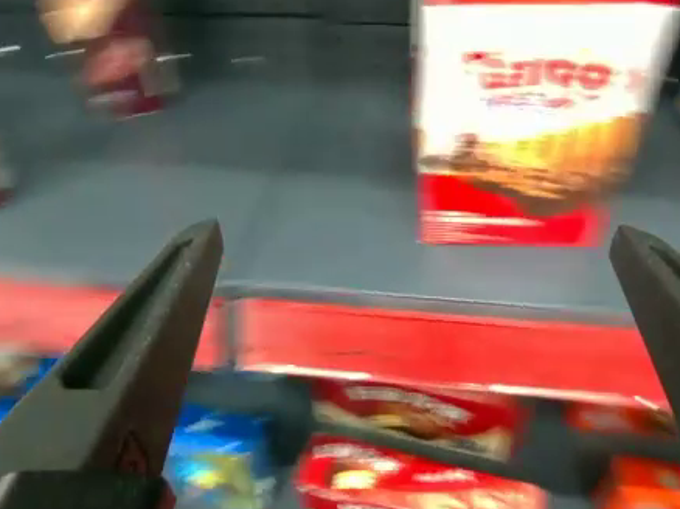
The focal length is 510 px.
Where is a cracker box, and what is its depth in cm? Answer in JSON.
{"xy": [464, 421], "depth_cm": 61.1}
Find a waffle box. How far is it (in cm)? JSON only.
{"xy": [364, 483], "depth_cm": 51.4}
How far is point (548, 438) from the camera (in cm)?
66.5
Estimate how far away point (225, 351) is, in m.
0.295
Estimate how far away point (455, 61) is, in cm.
25.4
